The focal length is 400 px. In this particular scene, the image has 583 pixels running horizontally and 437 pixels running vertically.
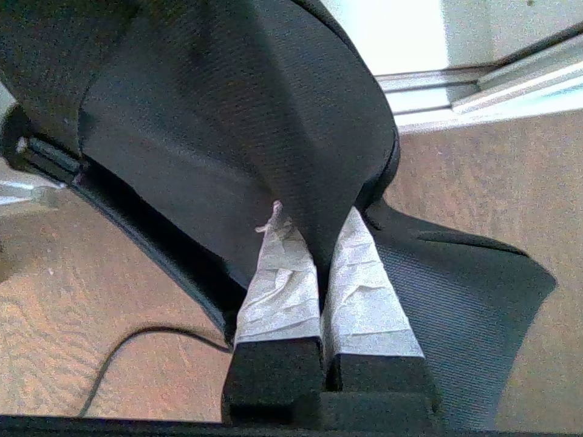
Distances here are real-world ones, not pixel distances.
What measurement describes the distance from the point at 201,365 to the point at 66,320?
0.735 ft

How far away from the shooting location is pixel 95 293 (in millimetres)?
600

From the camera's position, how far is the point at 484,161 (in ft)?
2.960

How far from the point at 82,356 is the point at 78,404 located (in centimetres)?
7.2

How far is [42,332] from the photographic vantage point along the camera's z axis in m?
0.570

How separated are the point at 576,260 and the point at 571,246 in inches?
1.47

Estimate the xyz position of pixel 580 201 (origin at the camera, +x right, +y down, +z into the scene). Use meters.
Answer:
(0.724, -0.043, 1.003)

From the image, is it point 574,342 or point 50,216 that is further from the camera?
point 574,342

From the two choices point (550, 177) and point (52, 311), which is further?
point (550, 177)

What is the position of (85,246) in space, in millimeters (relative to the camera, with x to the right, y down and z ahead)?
(-324, 45, 602)

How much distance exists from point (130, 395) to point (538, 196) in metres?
0.971

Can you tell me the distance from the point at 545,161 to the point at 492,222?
232 mm

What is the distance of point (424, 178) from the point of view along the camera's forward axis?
2.756 ft

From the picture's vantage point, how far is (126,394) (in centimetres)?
60.3

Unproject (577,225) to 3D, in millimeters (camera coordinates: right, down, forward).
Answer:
(707, 18, 991)

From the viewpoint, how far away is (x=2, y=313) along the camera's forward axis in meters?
0.554

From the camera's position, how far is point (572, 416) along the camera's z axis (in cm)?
93.6

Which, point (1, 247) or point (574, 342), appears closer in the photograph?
point (1, 247)

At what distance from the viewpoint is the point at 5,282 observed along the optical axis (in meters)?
0.556

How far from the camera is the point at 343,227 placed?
0.109 m

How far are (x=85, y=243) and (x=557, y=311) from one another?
1031 millimetres
